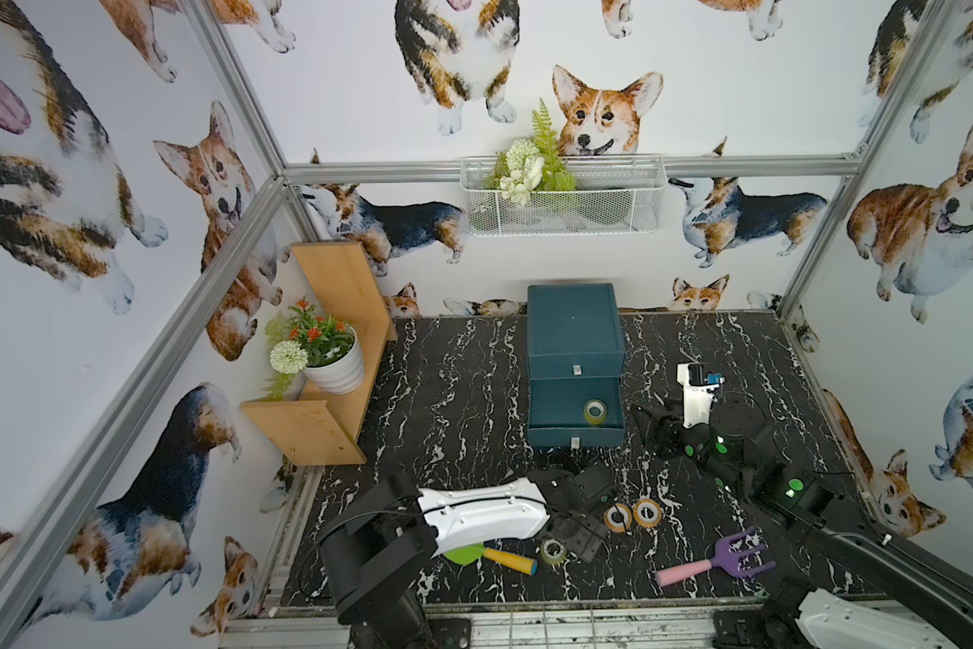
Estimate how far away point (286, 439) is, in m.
0.883
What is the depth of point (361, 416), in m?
0.956
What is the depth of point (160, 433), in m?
0.645
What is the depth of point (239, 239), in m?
0.789
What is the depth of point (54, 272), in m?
0.506
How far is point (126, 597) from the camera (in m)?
0.587
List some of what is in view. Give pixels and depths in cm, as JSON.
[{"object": "purple pink toy fork", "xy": [729, 559], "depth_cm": 83.9}, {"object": "wooden corner shelf", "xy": [321, 427], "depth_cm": 83.9}, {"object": "white potted flower plant", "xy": [303, 343], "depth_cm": 88.9}, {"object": "green fern white flowers", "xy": [526, 166], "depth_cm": 80.4}]
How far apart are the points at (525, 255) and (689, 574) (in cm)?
78.4
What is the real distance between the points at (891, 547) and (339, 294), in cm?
109.6
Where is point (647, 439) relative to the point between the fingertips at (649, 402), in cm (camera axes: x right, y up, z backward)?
-1.9, -4.7, 7.7
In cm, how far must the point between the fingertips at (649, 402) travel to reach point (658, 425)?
9.6
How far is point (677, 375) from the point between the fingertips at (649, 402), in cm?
9.8
